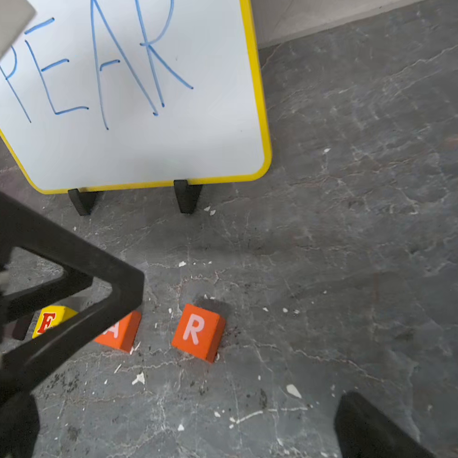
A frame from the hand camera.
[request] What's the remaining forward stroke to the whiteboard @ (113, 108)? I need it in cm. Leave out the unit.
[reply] 22.0
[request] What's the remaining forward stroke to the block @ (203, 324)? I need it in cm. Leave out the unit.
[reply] 10.3
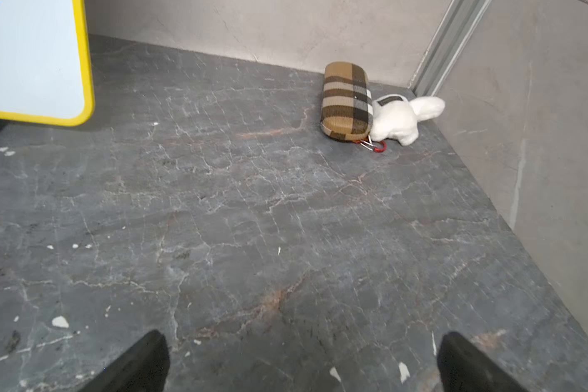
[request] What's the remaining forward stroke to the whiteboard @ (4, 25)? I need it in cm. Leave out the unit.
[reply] 15.7
